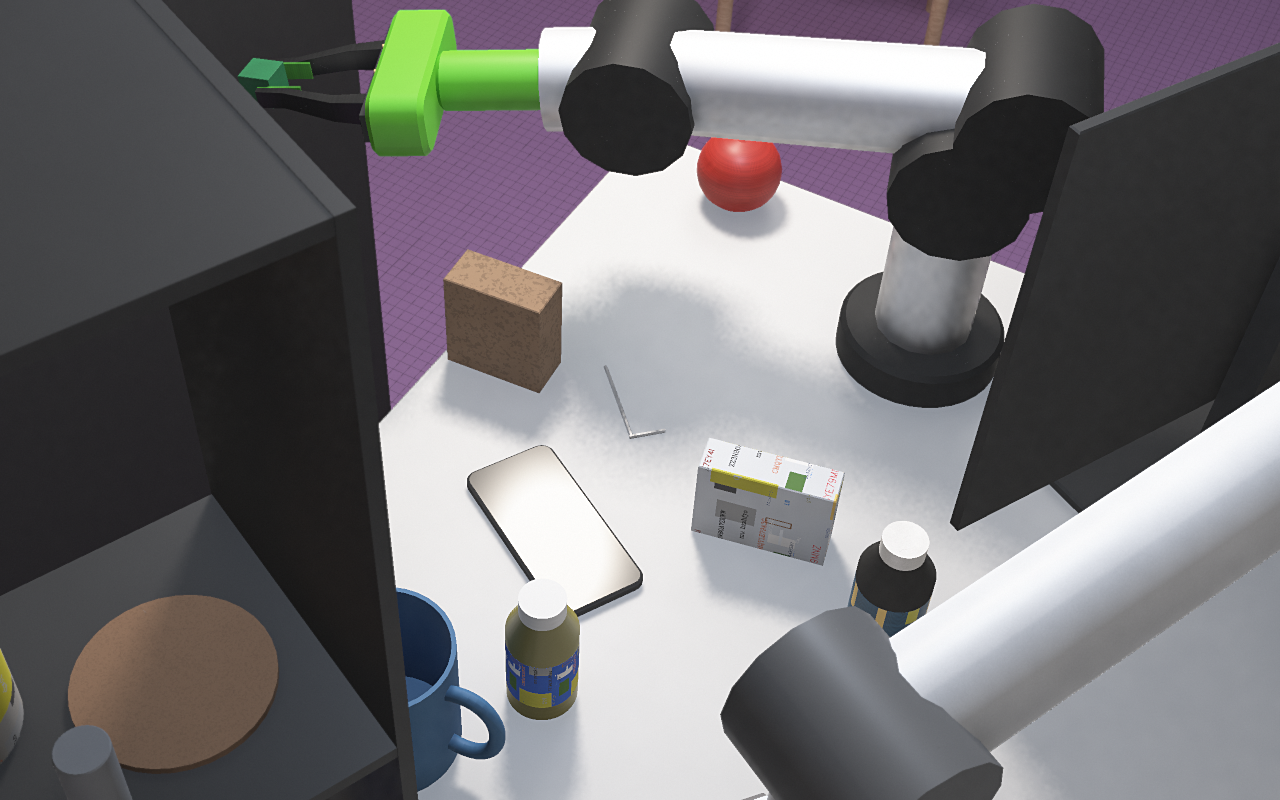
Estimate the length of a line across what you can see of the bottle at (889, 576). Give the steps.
Actual size ≈ 5.0 cm
Edge pixels: (857, 567), (933, 589)
Apparent size = √((933 - 857)² + (589 - 567)²) = 79 px
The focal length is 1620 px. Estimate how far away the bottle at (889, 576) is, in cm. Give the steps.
Depth = focal length · actual size / apparent size = 1620 · 5.0 / 79 = 102.5 cm
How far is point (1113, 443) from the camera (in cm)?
109.3
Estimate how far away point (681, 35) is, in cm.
116.6
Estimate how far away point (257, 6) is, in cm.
143.7
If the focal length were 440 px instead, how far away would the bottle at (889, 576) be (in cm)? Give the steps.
Depth = focal length · actual size / apparent size = 440 · 5.0 / 79 = 27.8 cm
